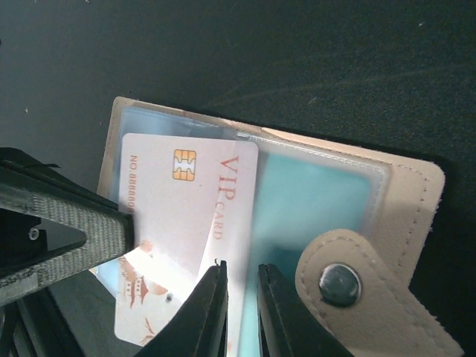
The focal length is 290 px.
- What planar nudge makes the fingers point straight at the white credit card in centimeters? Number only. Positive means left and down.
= (+2.2, -1.8)
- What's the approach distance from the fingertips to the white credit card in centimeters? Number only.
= 3.0
